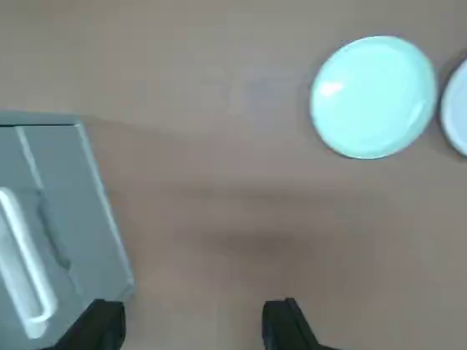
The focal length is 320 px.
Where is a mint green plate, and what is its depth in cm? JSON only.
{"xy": [374, 89], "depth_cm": 51.6}
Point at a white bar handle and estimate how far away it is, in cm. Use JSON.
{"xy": [7, 198], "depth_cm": 35.6}
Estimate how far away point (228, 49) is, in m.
0.531
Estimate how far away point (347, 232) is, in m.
0.575
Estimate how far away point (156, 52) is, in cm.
54.6
